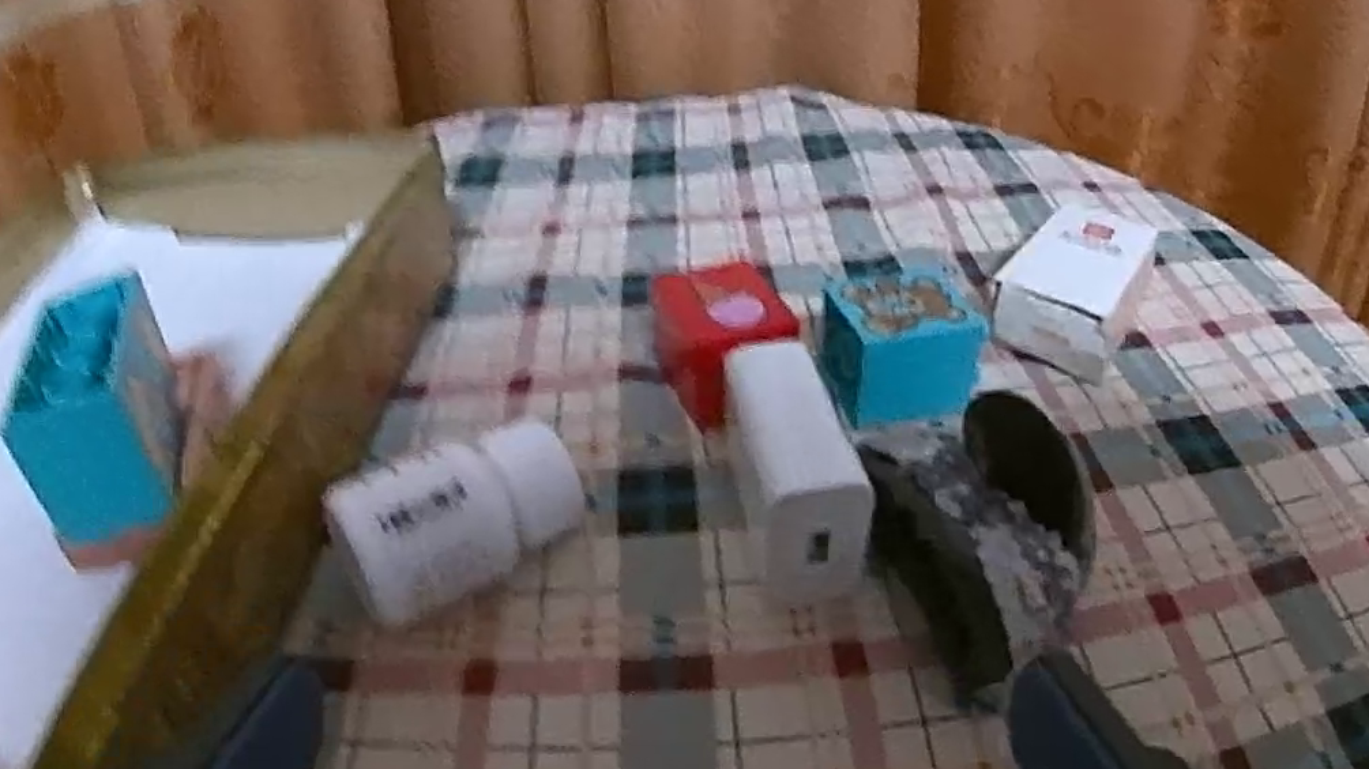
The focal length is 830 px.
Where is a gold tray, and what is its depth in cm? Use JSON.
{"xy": [213, 596], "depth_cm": 15.4}
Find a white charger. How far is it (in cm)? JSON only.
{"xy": [804, 485], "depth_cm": 16.7}
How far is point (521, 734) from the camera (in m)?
0.167
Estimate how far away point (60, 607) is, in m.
0.176
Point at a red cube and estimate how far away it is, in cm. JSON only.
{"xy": [728, 308], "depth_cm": 23.1}
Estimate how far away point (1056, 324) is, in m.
0.240
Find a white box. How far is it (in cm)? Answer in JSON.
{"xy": [1068, 296], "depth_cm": 23.9}
